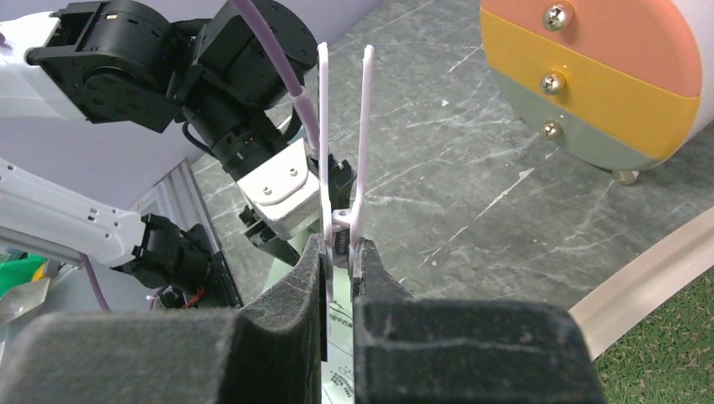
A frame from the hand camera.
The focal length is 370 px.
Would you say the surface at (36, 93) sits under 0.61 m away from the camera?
yep

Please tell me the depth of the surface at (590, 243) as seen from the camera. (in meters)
0.400 m from the camera.

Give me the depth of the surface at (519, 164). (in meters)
It's roughly 0.476 m from the lens.

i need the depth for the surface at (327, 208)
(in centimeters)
13.8 cm or so.

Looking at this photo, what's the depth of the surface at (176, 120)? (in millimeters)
The camera is 289 mm from the surface at (176, 120).

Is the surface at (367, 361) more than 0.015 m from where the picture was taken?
yep

